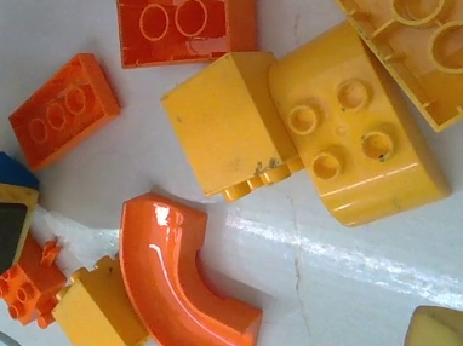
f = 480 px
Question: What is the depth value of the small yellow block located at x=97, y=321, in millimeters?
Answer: 208mm

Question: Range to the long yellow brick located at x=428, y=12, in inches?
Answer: 4.9in

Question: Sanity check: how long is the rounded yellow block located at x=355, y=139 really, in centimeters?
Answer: 5.9cm

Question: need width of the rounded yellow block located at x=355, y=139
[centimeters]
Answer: 3.4cm

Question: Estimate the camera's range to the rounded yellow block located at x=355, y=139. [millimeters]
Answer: 139mm

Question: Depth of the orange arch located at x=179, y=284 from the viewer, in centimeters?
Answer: 19.3cm

